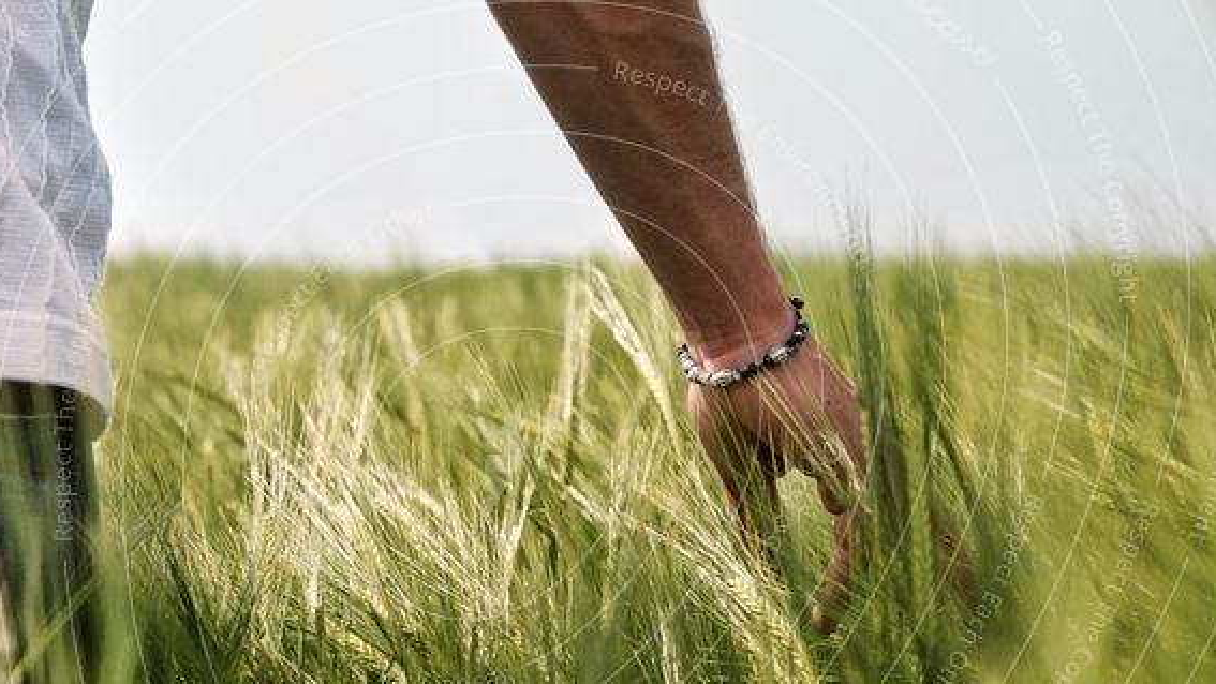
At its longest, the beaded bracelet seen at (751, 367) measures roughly 0.07 metres.
